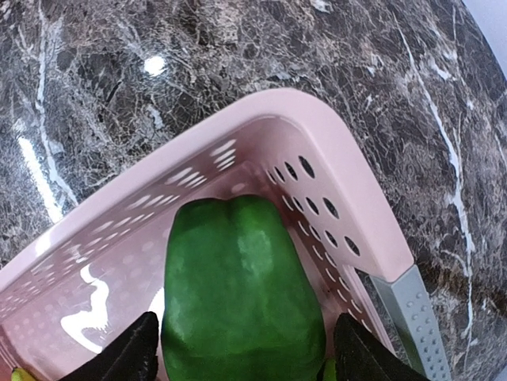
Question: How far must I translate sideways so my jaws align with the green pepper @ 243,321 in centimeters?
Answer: 0.1 centimetres to the left.

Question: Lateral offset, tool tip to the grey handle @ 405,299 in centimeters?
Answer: 4.9 centimetres to the right.

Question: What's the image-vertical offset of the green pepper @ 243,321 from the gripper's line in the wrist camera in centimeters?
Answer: 1.2 centimetres up.

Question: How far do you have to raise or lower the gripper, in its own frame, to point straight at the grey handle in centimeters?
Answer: 2.7 centimetres up.

